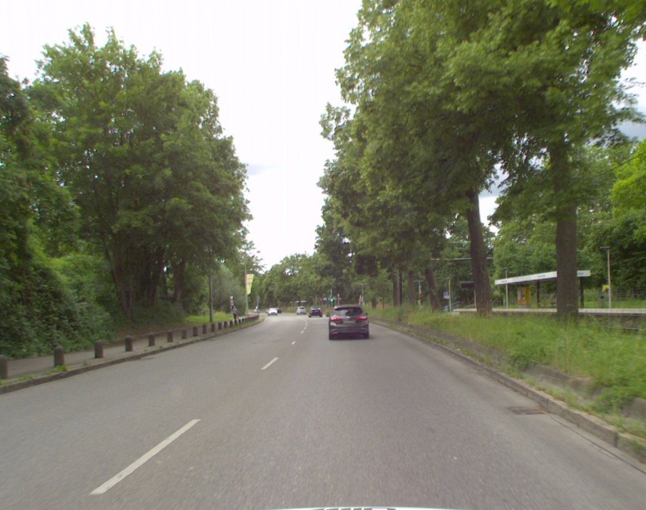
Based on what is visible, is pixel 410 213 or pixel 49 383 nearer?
pixel 49 383

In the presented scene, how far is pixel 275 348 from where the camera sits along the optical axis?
66.0ft

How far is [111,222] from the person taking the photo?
3040cm

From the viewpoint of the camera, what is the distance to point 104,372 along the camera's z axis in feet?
48.1

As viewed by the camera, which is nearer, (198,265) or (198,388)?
(198,388)

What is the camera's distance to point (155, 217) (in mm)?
33023

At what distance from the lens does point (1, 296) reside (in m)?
14.2

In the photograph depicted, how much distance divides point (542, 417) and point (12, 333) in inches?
669

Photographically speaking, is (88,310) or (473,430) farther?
(88,310)

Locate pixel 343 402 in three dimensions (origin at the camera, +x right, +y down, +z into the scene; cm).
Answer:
(33, 230, 833)

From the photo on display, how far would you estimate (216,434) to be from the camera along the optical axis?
21.4ft

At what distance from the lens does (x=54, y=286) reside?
20.6 metres

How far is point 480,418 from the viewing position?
22.6ft

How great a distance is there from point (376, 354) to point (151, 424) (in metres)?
9.73

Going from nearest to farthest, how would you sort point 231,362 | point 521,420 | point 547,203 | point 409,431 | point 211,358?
point 409,431 < point 521,420 < point 547,203 < point 231,362 < point 211,358

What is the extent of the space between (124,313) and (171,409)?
80.6ft

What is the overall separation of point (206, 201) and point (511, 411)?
23.0 meters

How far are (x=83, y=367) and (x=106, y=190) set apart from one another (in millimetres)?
17761

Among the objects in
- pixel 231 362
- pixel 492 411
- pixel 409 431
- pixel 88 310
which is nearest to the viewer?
pixel 409 431

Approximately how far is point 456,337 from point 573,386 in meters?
9.23

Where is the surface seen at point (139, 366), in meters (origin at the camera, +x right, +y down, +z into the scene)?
(-5.31, 3.27, 15.90)

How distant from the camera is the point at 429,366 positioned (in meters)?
12.7

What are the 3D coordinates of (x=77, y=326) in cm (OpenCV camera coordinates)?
(-938, 278, 2116)
